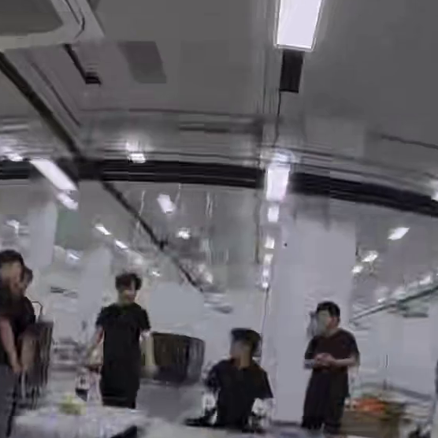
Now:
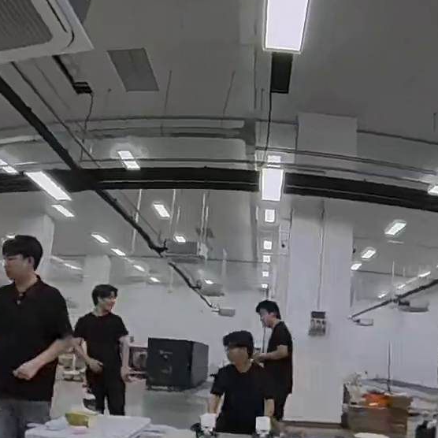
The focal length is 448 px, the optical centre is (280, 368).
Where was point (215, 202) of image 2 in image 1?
[219, 199]
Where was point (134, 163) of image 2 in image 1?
[140, 155]
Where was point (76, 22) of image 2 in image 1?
[87, 10]
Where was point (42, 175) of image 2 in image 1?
[47, 163]
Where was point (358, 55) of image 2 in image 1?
[370, 58]
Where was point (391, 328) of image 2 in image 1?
[389, 333]
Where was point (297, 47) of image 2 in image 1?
[309, 45]
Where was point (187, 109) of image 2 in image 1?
[195, 103]
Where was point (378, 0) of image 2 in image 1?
[392, 3]
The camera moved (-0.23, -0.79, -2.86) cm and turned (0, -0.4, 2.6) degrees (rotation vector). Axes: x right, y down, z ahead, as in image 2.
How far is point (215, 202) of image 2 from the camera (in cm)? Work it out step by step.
Same point in image 1: (219, 199)
Lens distortion: too large to triangulate
Depth ≈ 803.7 cm
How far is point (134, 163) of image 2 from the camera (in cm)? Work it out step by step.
Same point in image 1: (140, 155)
Lens distortion: too large to triangulate
Depth ≈ 658.6 cm
